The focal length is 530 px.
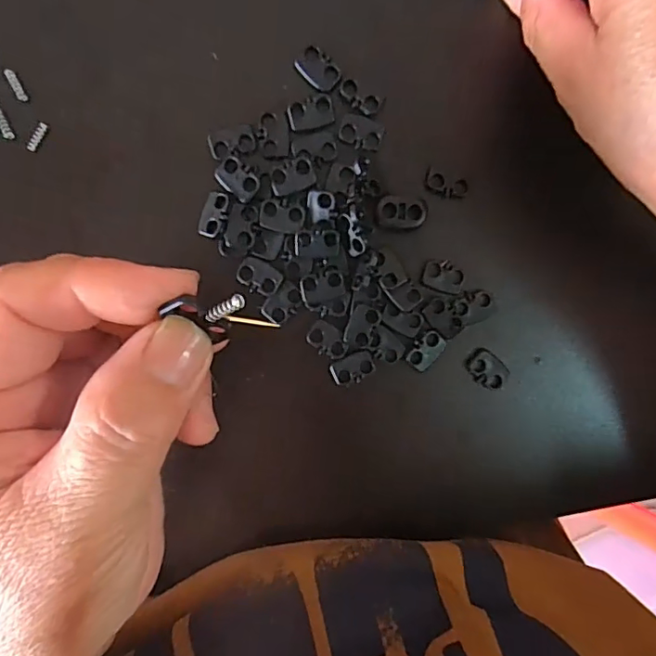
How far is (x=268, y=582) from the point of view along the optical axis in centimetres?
21.2

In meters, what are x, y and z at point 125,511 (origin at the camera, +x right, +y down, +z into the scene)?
(-0.048, 0.044, 0.127)

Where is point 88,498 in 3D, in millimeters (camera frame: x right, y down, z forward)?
(-55, 39, 122)

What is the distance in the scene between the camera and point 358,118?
8.46 inches

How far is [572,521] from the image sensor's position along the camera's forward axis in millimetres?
1053

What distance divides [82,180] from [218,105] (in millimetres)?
68

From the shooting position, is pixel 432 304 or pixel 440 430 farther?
pixel 440 430

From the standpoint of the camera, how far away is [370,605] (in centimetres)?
20.9

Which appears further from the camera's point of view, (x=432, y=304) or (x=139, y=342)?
(x=432, y=304)

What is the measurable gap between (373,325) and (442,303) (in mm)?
30

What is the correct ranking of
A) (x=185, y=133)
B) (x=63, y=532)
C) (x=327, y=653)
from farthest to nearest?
(x=185, y=133) > (x=327, y=653) > (x=63, y=532)

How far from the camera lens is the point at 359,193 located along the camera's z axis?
214mm

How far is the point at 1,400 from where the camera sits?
125mm

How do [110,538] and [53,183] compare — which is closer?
[110,538]

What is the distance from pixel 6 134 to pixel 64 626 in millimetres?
178

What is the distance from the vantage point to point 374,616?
0.679 ft

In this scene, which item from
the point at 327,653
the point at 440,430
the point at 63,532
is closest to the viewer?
the point at 63,532

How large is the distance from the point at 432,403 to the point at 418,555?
110mm

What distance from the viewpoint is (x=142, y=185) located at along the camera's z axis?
0.738 ft

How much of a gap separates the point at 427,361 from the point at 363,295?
3.9cm

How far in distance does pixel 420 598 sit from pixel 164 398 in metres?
0.144

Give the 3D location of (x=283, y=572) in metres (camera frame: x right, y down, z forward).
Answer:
(-0.018, 0.100, 0.214)

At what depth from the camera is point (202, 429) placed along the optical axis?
0.499 feet
